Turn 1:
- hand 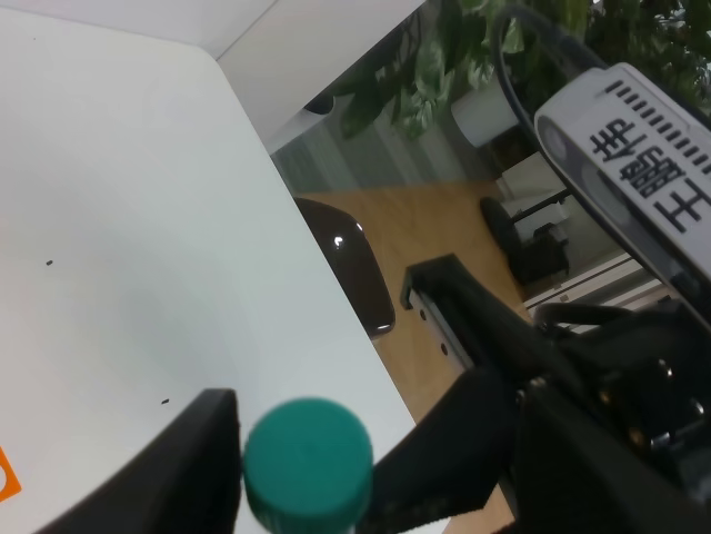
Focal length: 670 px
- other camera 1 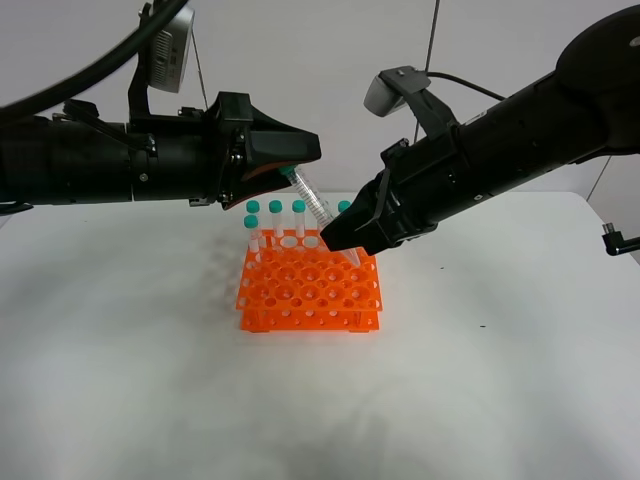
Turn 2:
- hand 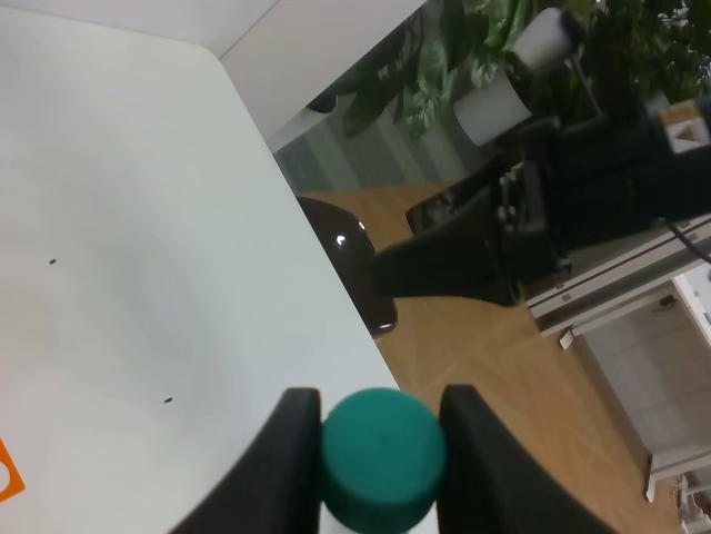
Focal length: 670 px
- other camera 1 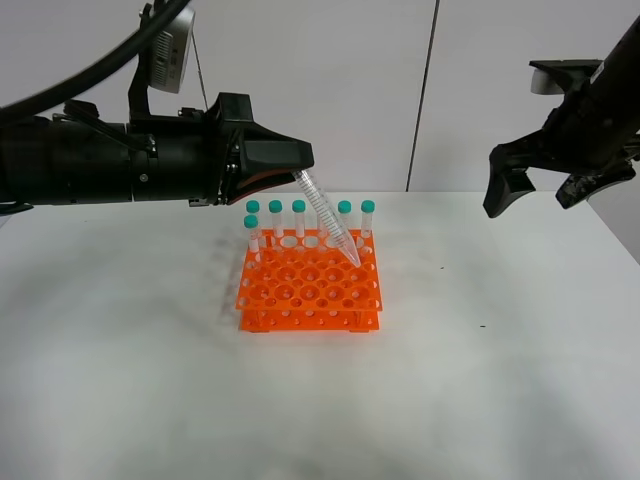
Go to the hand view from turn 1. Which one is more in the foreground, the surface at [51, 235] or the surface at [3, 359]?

Out of the surface at [51, 235] and the surface at [3, 359], closest to the camera is the surface at [3, 359].

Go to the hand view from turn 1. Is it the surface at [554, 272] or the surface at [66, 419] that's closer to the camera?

Of the surface at [554, 272] and the surface at [66, 419], the shallower in depth is the surface at [66, 419].

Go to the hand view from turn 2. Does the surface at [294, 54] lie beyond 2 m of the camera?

No.

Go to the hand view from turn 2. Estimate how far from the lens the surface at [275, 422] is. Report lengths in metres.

The range from the camera to the surface at [275, 422] is 0.106 m.

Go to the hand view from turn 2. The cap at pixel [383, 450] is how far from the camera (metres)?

The distance from the camera to the cap at pixel [383, 450] is 0.108 m.

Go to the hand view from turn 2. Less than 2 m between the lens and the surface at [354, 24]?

Yes.

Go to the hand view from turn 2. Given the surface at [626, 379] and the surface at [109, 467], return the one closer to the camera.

Of the surface at [626, 379] and the surface at [109, 467], the camera is closer to the surface at [109, 467].

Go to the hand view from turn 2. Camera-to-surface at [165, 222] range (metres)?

The depth of the surface at [165, 222] is 0.525 m.

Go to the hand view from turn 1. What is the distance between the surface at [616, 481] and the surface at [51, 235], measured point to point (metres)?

Straight-line distance, the surface at [616, 481] to the surface at [51, 235]: 0.427 m.

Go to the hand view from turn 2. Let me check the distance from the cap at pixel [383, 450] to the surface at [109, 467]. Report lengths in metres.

The real-world distance between the cap at pixel [383, 450] and the surface at [109, 467] is approximately 0.331 m.

